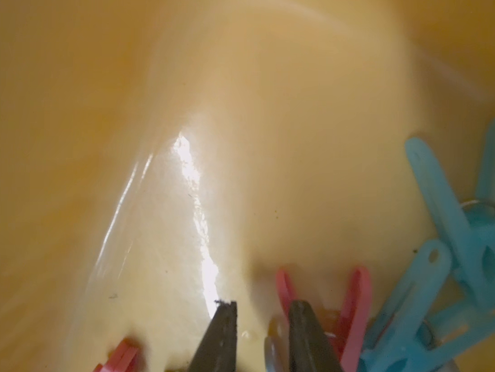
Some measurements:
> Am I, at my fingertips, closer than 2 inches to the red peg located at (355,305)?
Yes.
